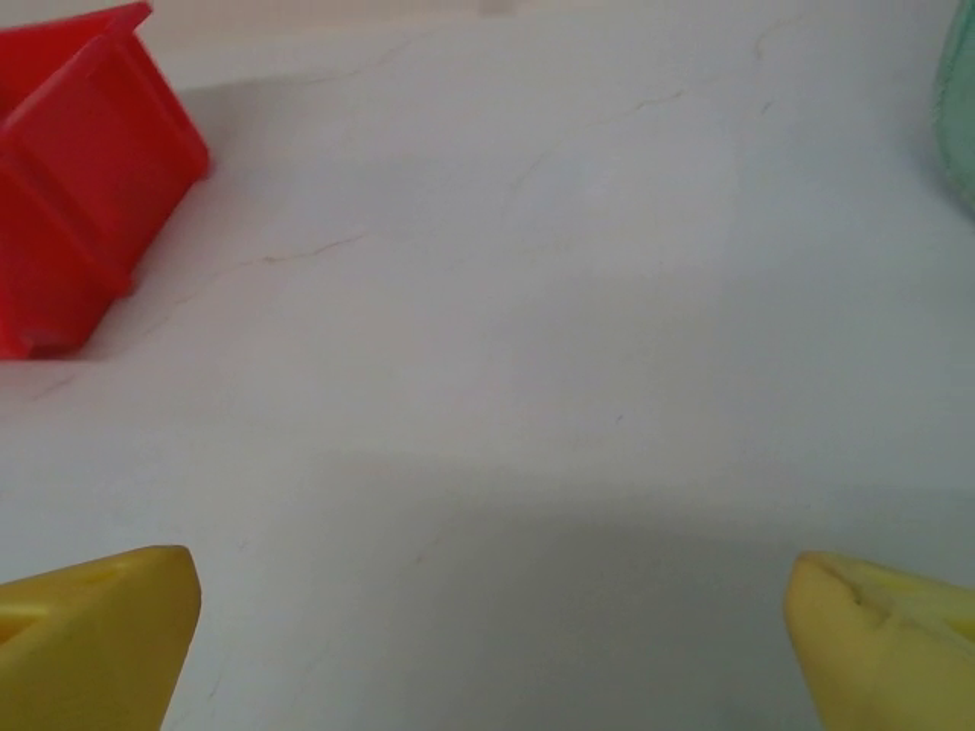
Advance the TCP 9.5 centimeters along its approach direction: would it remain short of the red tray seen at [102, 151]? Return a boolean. true
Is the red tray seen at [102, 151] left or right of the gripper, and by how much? Roughly 17.1 centimeters to the left.
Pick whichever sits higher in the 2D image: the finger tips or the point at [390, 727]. The finger tips are higher in the 2D image.
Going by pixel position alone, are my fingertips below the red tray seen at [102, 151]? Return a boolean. True.
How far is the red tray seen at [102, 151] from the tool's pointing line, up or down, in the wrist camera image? Estimate: 3.9 centimeters up.
